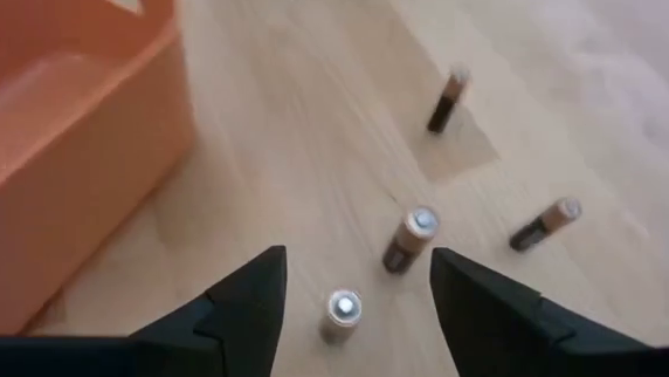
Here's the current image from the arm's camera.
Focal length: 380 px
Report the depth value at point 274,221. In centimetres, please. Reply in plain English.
19.3 cm or so.
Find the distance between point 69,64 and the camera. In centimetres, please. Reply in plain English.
Close to 23.0 cm.
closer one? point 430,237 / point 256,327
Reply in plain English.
That's point 256,327.
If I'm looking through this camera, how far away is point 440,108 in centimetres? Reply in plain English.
Roughly 21.0 cm.
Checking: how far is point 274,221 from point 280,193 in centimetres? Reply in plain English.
Around 1.6 cm.
